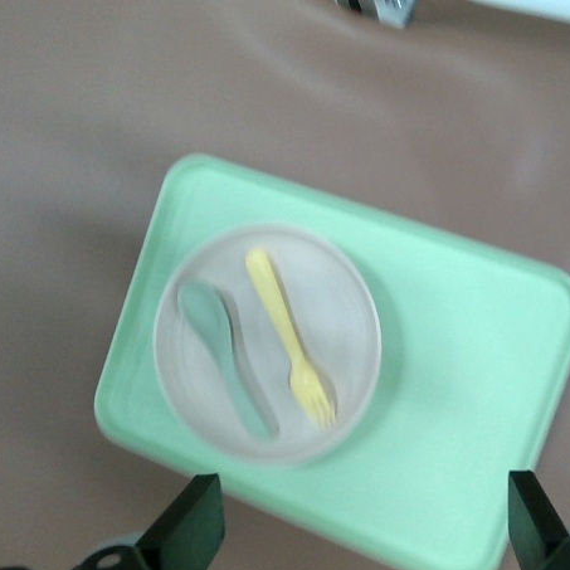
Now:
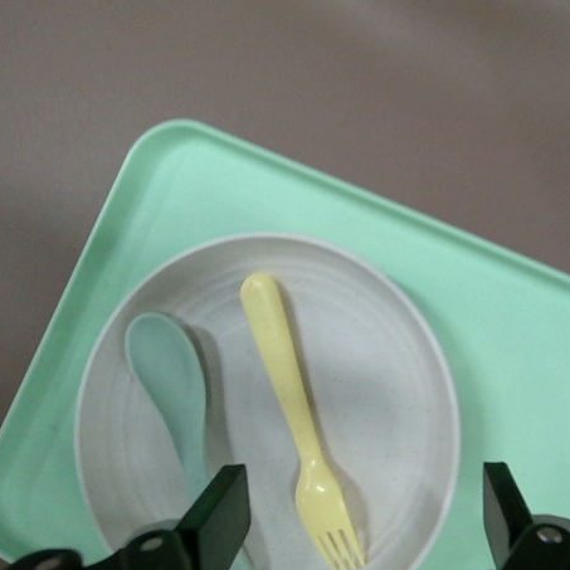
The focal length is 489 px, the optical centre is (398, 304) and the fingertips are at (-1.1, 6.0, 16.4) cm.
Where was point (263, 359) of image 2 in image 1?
[263, 303]
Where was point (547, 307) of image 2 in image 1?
[433, 253]
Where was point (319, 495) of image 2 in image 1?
[304, 382]
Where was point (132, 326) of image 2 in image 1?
[181, 290]
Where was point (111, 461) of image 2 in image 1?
[177, 375]
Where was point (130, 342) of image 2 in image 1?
[180, 300]
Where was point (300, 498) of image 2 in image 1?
[293, 385]
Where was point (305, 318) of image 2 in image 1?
[286, 276]
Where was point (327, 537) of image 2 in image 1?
[312, 408]
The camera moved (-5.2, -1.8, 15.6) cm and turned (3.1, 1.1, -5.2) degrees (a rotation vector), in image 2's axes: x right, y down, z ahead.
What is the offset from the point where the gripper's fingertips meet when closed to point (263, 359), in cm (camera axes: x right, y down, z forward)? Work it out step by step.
In image 1: (263, 303)
Lens distortion: small
With the camera's turn undone = (263, 303) rotated by (-3.1, -1.1, 5.2) degrees = (252, 317)
Parallax in y = 317 − 359 = -42 px
Pixels from centre = 317 − 304 = 13 px
Depth = (focal length × move down − pixels from centre × move ahead) ÷ parallax = (489 × (-1.8) − 13 × 15.6) ÷ (-42) = (-880.2 − 202.8) ÷ (-42) = -1083 ÷ (-42) = 25.8 cm
Right of the camera = (x − centre x) × depth ÷ focal length = (263 − 398) × 25.8 ÷ 489 = -7.1 cm
Down from the camera = (y − centre y) × depth ÷ focal length = (359 − 304) × 25.8 ÷ 489 = 2.9 cm
From the fingertips = (right, down, depth) − fingertips = (-7.1, 2.9, 25.8) − (-1.1, 6.0, 16.4) = (-6.0, -3.1, 9.4) cm
Between the fingers? no
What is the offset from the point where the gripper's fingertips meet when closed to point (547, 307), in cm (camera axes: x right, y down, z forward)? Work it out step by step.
In image 1: (433, 253)
Lens distortion: small
With the camera's turn undone = (433, 253) rotated by (-3.1, -1.1, 5.2) degrees = (427, 283)
Parallax in x = 427 − 547 = -120 px
Pixels from centre = 427 − 398 = 29 px
Depth = (focal length × move right − pixels from centre × move ahead) ÷ parallax = (489 × (-5.2) − 29 × 15.6) ÷ (-120) = (-2542.8 − 452.4) ÷ (-120) = -2995.2 ÷ (-120) = 25.0 cm
Right of the camera = (x − centre x) × depth ÷ focal length = (547 − 398) × 25.0 ÷ 489 = 7.6 cm
Down from the camera = (y − centre y) × depth ÷ focal length = (307 − 304) × 25.0 ÷ 489 = 0.2 cm
From the fingertips = (right, down, depth) − fingertips = (7.6, 0.2, 25.0) − (-1.1, 6.0, 16.4) = (8.7, -5.8, 8.6) cm
Between the fingers? no
